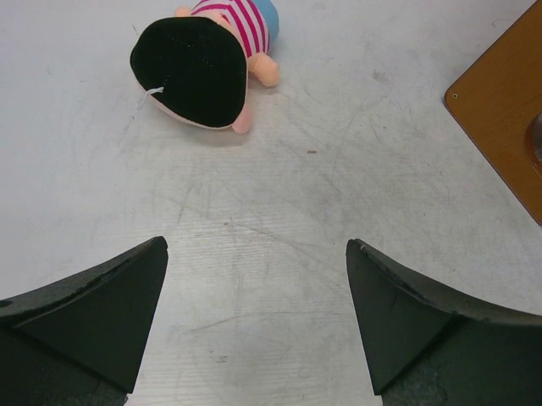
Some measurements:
How far are the gripper fingertips from the striped shirt at pixel (x=241, y=13)? Answer: About 26.7 centimetres
How far are the gripper fingertips from the doll at pixel (x=192, y=58)? Answer: About 20.6 centimetres
